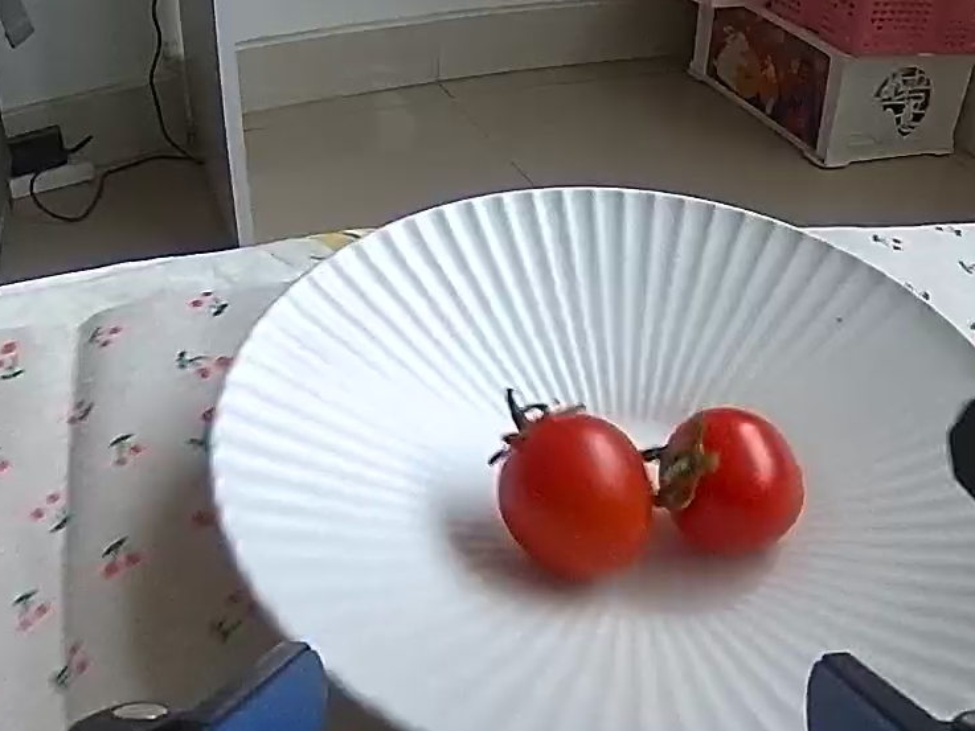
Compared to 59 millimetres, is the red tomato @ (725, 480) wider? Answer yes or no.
no
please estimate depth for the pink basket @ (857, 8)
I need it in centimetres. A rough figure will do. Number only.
101
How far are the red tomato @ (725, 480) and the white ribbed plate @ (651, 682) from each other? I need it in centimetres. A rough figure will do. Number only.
6
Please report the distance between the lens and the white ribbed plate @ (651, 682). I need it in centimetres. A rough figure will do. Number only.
21
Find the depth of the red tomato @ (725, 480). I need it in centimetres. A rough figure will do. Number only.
24
